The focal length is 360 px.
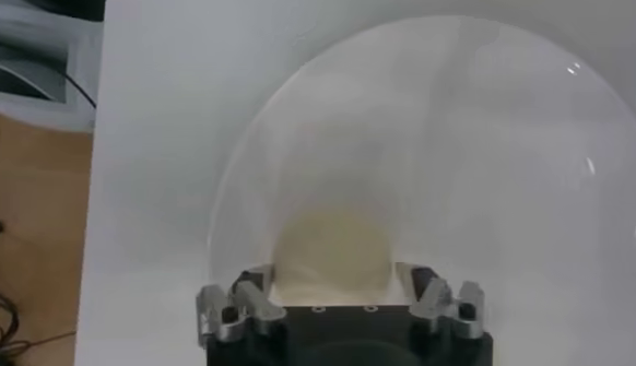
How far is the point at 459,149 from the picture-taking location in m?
0.24

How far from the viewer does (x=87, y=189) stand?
3.219 ft

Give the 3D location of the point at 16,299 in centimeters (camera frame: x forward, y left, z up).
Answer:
(97.7, 82.8, -32.1)

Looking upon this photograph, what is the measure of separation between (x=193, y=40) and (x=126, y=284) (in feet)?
0.55

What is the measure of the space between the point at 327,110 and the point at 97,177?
6.16 inches

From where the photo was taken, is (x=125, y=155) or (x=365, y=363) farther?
(x=125, y=155)

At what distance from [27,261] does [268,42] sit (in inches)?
43.53

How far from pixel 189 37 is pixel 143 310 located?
0.18m

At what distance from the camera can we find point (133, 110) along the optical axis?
9.30 inches

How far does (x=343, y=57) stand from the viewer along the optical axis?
0.22m

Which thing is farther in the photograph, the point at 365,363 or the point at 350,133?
the point at 350,133

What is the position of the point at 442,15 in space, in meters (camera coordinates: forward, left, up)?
(0.246, -0.085, 0.114)

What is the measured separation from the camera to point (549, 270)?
0.25 meters

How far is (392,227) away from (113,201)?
0.19 meters

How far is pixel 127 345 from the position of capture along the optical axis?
23.8cm

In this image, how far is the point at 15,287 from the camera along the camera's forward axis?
3.202 feet

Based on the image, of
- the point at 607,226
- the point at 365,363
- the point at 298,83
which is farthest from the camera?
the point at 607,226

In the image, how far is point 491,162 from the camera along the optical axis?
0.811 feet

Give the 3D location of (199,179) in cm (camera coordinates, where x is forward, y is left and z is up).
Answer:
(23.9, 7.9, 0.2)

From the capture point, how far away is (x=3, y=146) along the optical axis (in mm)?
965

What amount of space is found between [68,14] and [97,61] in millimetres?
91

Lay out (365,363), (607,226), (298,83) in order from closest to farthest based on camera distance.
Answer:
1. (365,363)
2. (298,83)
3. (607,226)

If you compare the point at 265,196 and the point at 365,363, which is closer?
the point at 365,363
